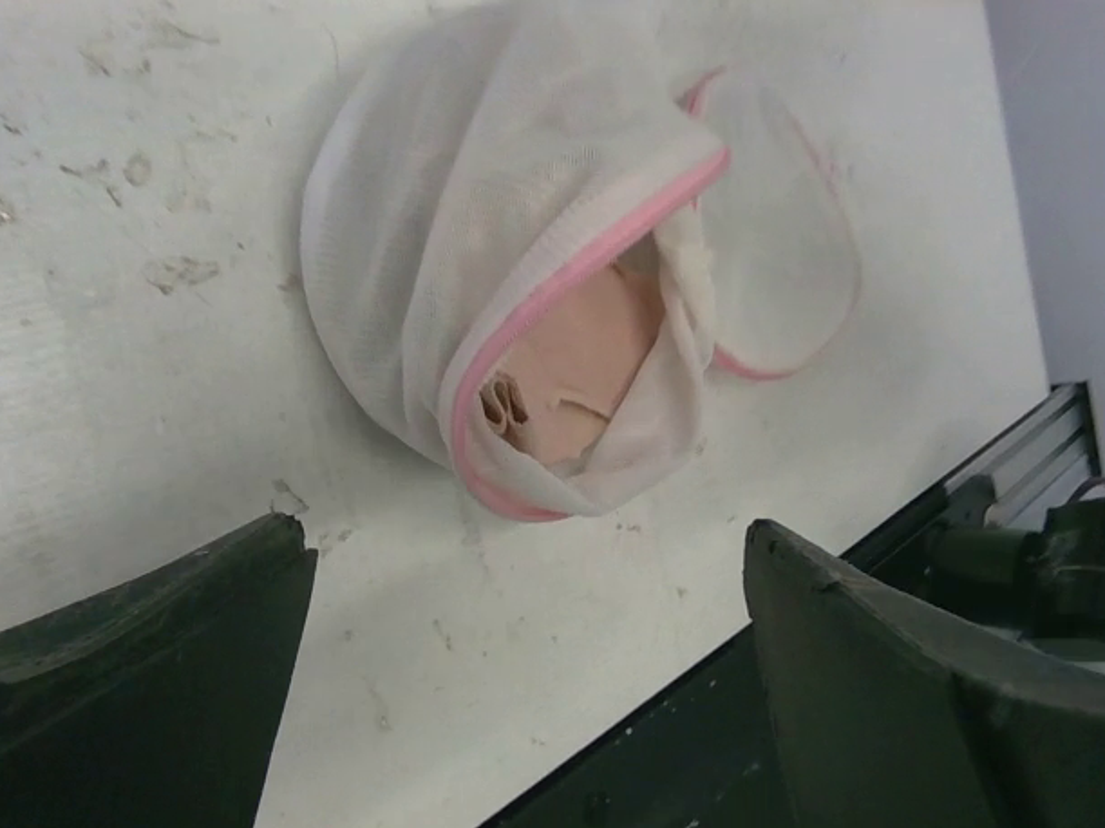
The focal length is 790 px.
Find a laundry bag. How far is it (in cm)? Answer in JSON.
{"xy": [523, 194], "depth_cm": 19.2}
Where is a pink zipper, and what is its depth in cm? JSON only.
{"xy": [689, 185], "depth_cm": 19.9}
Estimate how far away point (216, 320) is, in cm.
24.9
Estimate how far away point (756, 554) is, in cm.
14.1
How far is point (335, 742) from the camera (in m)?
0.27
